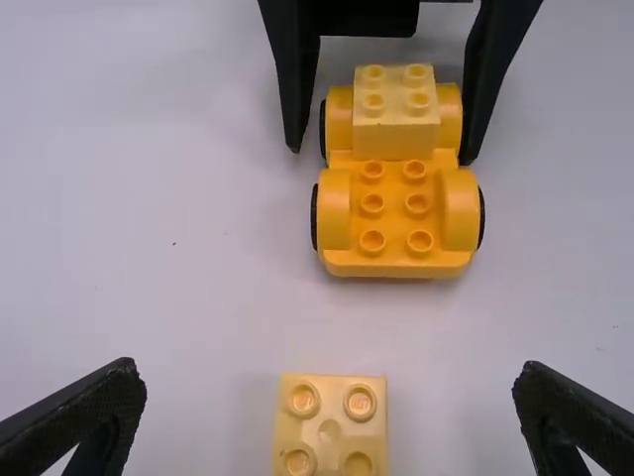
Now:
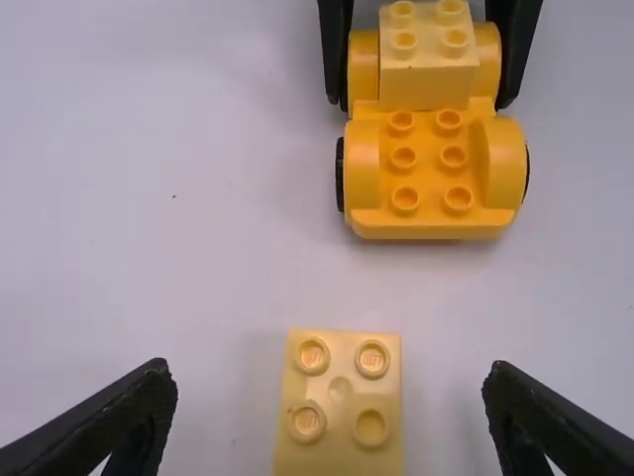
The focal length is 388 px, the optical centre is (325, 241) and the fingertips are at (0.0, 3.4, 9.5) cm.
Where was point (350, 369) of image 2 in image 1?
[339, 412]
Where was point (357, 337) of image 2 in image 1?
[345, 381]
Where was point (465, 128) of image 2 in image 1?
[429, 177]
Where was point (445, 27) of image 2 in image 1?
[411, 89]
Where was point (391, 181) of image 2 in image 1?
[361, 225]
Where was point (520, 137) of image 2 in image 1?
[475, 187]
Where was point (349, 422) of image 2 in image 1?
[338, 464]
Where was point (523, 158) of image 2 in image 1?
[477, 205]
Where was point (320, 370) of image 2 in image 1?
[311, 413]
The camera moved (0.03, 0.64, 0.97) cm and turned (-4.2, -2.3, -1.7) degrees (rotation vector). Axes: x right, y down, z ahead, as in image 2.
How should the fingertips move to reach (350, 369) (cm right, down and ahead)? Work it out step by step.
In image 1: (339, 412)
Lens distortion: small, but there's too little parallax to triangulate reliably
Depth ~ 10.2 cm
Right of the camera = (x - centre x) * depth / focal length = (350 - 325) * 10.2 / 388 = 0.7 cm
Down from the camera = (y - centre y) * depth / focal length = (369 - 241) * 10.2 / 388 = 3.4 cm
Offset = (right, down, depth) - fingertips = (0.7, 3.4, 10.2) - (0.0, 3.4, 9.5) = (0.7, 0.0, 0.7) cm
Between the fingers? maybe
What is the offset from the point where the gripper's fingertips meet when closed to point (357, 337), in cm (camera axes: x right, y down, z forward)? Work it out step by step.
In image 1: (345, 381)
Lens distortion: small
With the camera's turn undone = (345, 381) rotated by (4.2, 2.3, 1.7) degrees = (356, 351)
Parallax in y = 351 - 337 = 14 px
Pixels from centre = 351 - 241 = 110 px
Depth = (focal length * move down - pixels from centre * move ahead) / parallax = (388 * 0.64 - 110 * 0.97) / 14 = (248.32 - 106.7) / 14 = 141.62 / 14 = 10.1 cm
Right of the camera = (x - centre x) * depth / focal length = (357 - 325) * 10.1 / 388 = 0.8 cm
Down from the camera = (y - centre y) * depth / focal length = (337 - 241) * 10.1 / 388 = 2.5 cm
Offset = (right, down, depth) - fingertips = (0.8, 2.5, 10.1) - (0.0, 3.4, 9.5) = (0.8, -0.9, 0.6) cm
Between the fingers? maybe
